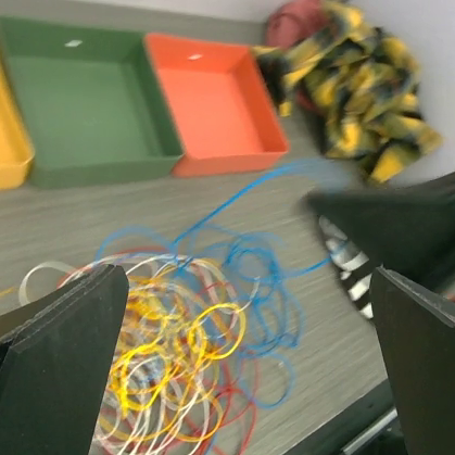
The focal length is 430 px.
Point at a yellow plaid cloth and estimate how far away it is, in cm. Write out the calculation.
Pixel: (354, 68)
Edge pixels: (314, 35), (402, 168)
Apparent size = √((402 − 314)² + (168 − 35)²) = 159 px
Physical size ≈ 28.2 cm
Depth = focal length × physical size ÷ apparent size = 430 × 28.2 ÷ 159 = 76.3 cm
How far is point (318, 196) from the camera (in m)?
0.24
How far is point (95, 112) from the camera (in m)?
0.57
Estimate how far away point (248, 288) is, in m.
0.59
